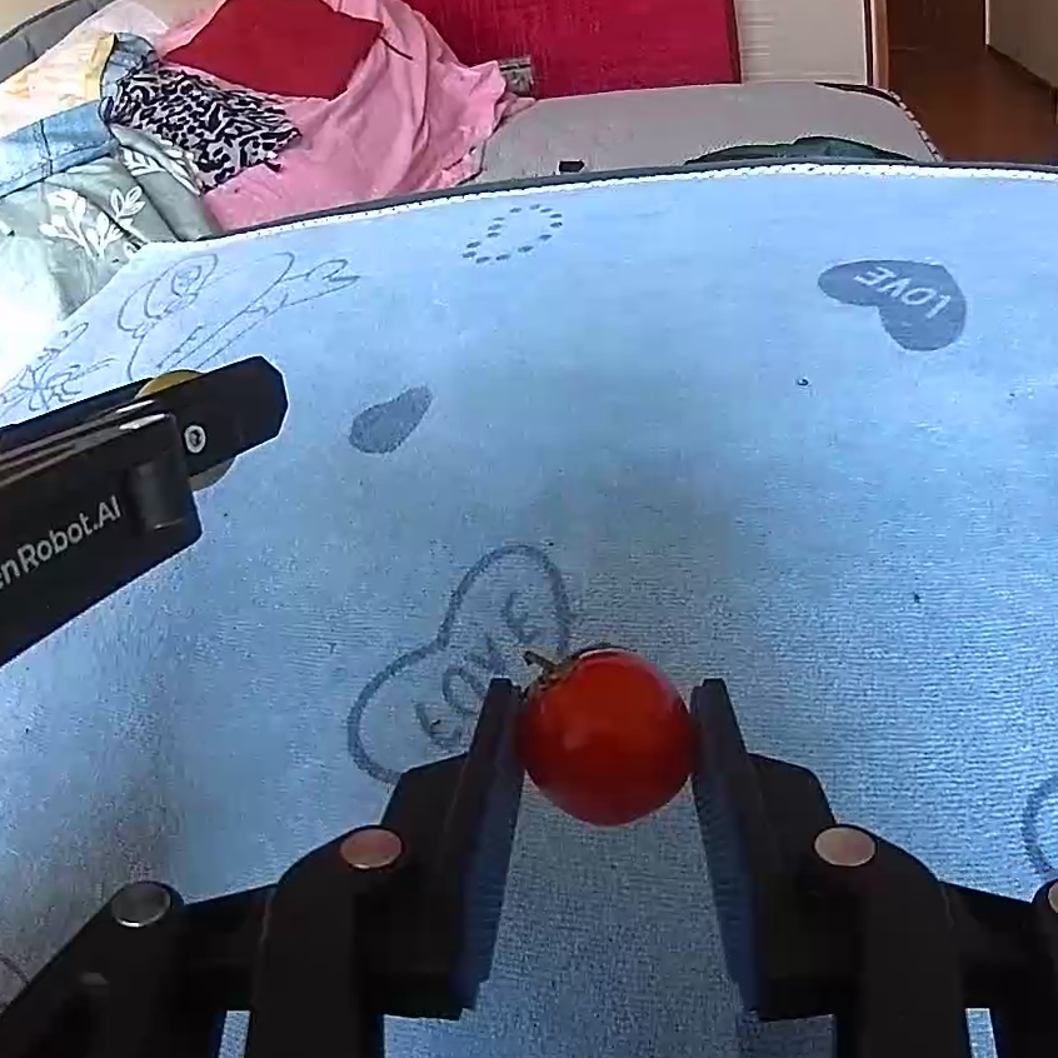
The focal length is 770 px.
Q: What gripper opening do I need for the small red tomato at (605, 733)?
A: 2.6 cm.
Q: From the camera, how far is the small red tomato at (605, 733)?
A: 10.9 cm.
